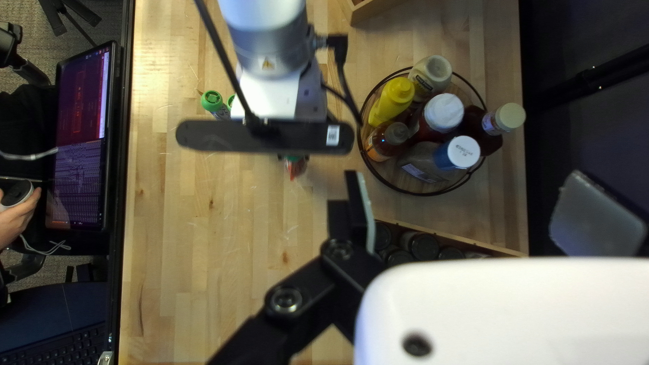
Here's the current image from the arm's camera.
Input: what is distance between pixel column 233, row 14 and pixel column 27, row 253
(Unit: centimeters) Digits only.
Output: 97.9
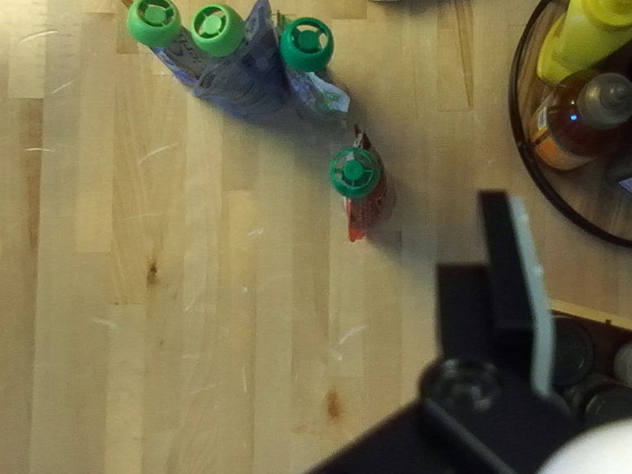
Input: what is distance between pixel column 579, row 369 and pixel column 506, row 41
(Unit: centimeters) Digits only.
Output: 26.1
